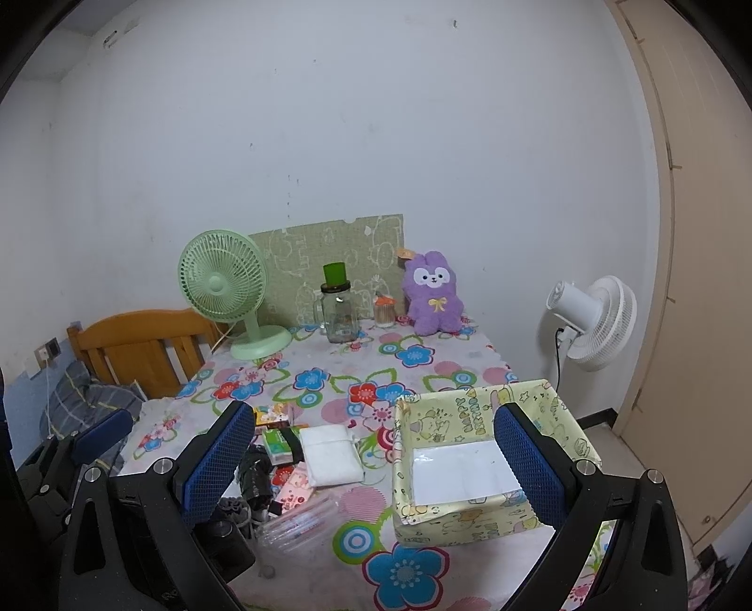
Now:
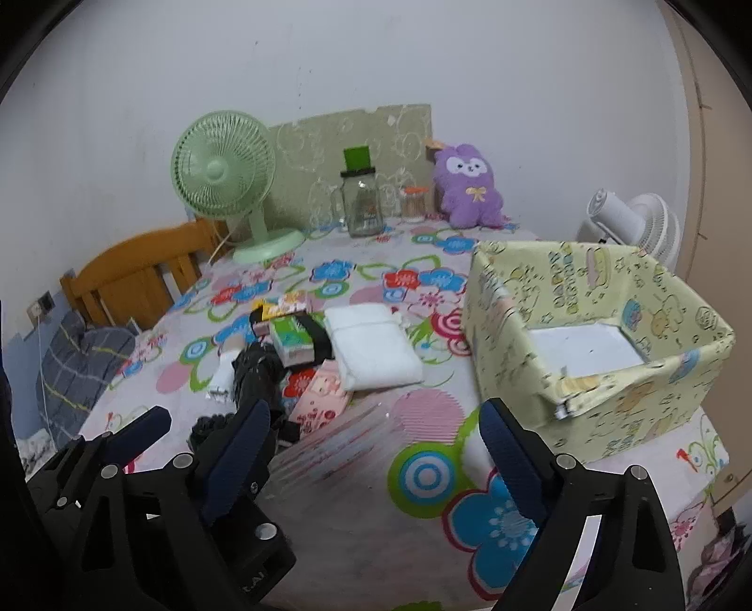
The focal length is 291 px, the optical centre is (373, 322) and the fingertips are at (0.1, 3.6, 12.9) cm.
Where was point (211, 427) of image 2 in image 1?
[229, 505]
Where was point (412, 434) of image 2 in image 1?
[351, 515]
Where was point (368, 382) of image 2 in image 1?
[325, 483]
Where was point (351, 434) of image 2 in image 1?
[312, 513]
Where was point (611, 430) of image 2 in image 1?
[465, 528]
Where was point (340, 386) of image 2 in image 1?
[308, 482]
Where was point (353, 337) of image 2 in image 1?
[317, 451]
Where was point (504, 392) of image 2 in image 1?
[396, 501]
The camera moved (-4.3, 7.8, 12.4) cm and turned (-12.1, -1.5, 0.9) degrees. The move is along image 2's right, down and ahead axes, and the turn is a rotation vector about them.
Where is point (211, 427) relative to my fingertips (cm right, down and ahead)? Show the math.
In image 1: (229, 505)
Lens distortion: too large to triangulate
Estimated depth ≈ 15.5 cm
Right of the camera ≈ -10.3 cm
Down from the camera ≈ 6.7 cm
From the fingertips = (right, down, depth) − fingertips = (-10.3, 6.7, 15.5) − (0.1, 3.6, 12.9) = (-10.4, 3.1, 2.6) cm
Would closing now pinch that exact spot? no
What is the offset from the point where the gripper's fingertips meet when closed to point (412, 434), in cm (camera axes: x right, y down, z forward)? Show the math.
In image 1: (351, 515)
Lens distortion: too large to triangulate
Estimated depth ≈ 19.9 cm
Right of the camera ≈ 2.8 cm
Down from the camera ≈ 8.2 cm
From the fingertips = (right, down, depth) − fingertips = (2.8, 8.2, 19.9) − (0.1, 3.6, 12.9) = (2.7, 4.6, 7.0) cm
Would closing now pinch that exact spot? no
